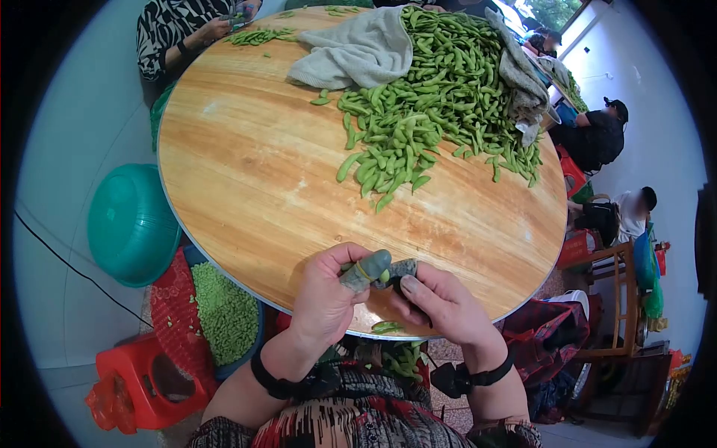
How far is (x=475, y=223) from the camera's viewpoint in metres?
0.359

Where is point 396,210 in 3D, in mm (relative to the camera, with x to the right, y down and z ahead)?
(49, -45, 329)

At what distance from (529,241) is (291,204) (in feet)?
1.485

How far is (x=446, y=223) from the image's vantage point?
13.53 inches

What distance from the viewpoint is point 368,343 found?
1.685ft

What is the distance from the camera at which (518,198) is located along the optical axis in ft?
1.327

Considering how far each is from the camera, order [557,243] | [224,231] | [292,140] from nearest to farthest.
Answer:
1. [224,231]
2. [292,140]
3. [557,243]

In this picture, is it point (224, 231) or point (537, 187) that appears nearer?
point (224, 231)

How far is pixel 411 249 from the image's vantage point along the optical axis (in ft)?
1.045

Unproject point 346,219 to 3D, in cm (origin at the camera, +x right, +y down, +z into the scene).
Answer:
(-2.3, -3.0, 31.0)

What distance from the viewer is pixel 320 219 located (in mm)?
302

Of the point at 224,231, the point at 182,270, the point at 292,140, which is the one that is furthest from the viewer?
the point at 182,270

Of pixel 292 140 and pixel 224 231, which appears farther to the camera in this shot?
pixel 292 140

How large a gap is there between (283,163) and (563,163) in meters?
1.881

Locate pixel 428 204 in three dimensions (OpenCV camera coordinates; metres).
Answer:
(0.102, -0.058, 0.346)

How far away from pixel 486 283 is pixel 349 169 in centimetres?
28.5

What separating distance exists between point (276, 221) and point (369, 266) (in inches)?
6.11

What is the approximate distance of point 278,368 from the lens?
200mm

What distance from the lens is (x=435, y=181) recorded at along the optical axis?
1.177 ft

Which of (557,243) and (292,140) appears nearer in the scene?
(292,140)

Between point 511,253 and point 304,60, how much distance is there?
1.767 feet

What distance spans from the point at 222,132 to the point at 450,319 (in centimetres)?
42.2

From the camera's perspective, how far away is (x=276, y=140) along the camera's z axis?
0.319m
